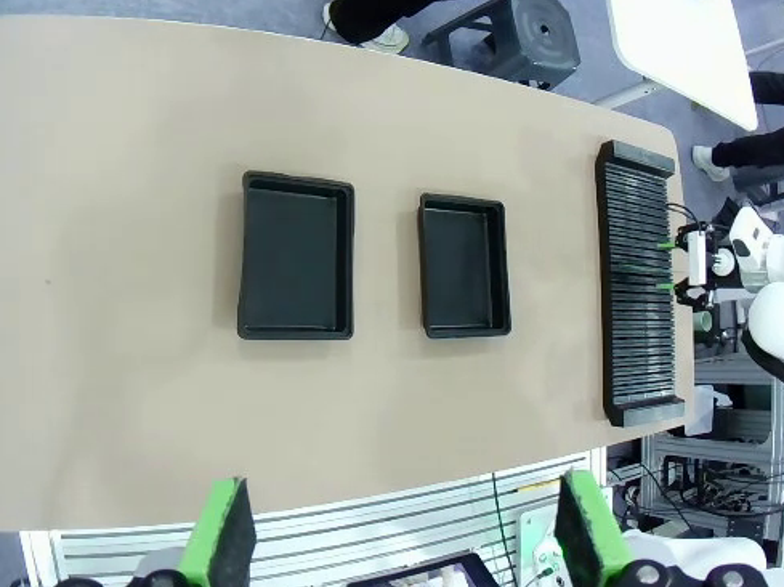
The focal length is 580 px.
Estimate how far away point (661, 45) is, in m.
1.097
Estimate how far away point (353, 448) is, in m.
0.709
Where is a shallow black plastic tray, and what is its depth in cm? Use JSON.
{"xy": [299, 220], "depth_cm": 68.5}
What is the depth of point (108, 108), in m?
0.576
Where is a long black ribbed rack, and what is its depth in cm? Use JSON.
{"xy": [634, 174], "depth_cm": 96.1}
